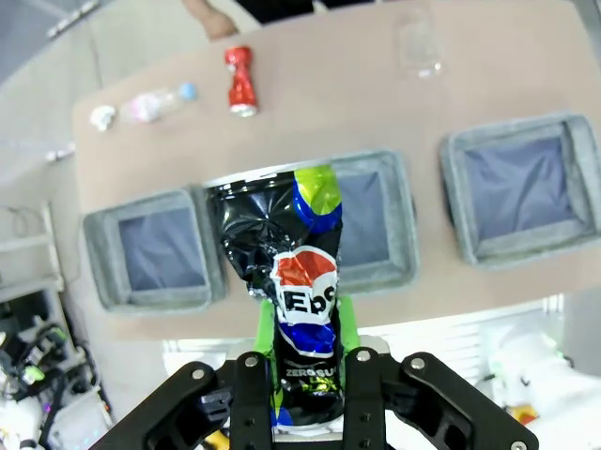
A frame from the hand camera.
Question: distance the spot at (533, 243) and the crushed dark blue Pepsi can at (302, 282)
a) 0.577 m
b) 0.312 m
Answer: a

Question: How much further from the lens than the crushed dark blue Pepsi can at (302, 282) is the spot at (299, 33)?
a) 0.105 m
b) 0.449 m
c) 0.051 m
d) 0.217 m
Answer: b

Question: Depth to the spot at (533, 243), please.
a) 0.196 m
b) 0.514 m
c) 0.318 m
Answer: b

Question: Am I right that the spot at (170, 102) is closer to the camera than the spot at (109, 16), or not?
a) Yes
b) No
Answer: a

Question: Camera distance of the spot at (202, 307)?
a) 0.380 m
b) 0.590 m
Answer: b

Question: Tell me the distance between the spot at (170, 102) and the spot at (23, 142).
a) 0.930 m
b) 1.427 m
c) 2.188 m
d) 0.607 m
Answer: c

Question: Who is nearer to the camera, the spot at (238, 417) or the spot at (23, 142)?
a) the spot at (238, 417)
b) the spot at (23, 142)
Answer: a

